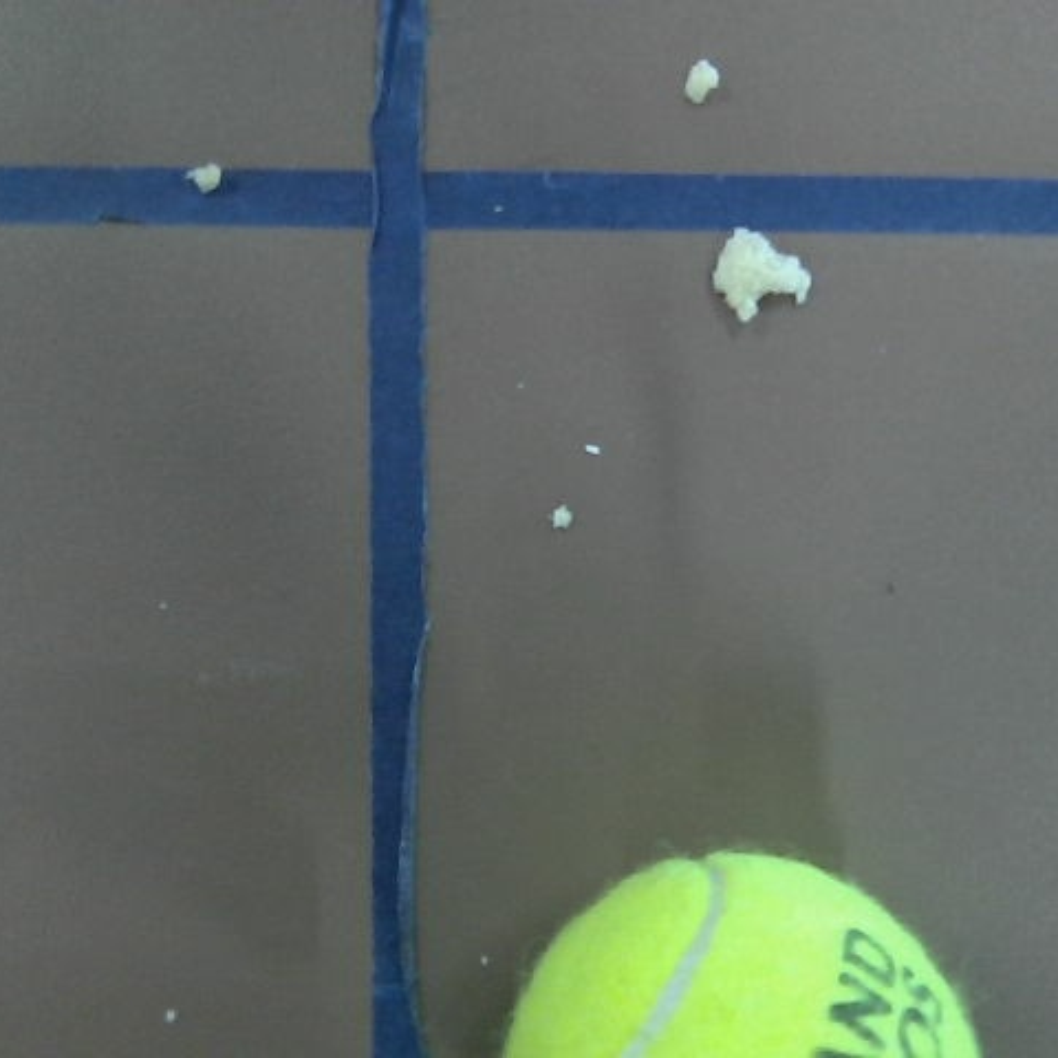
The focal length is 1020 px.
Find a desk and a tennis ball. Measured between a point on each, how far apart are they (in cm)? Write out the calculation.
Desk: pixel (990, 571), depth ≈ 18.2 cm
Tennis ball: pixel (735, 970), depth ≈ 13.1 cm
Gap in the image plane ≈ 7.0 cm
Depth gap = 18.2 − 13.1 = 5.1 cm
Straight-line distance = √(gap in the image plane² + depth gap²) = √(7.0² + 5.1²) = 8.7 cm
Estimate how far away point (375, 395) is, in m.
0.178
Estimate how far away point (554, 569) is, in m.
0.180
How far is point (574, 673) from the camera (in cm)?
18.0
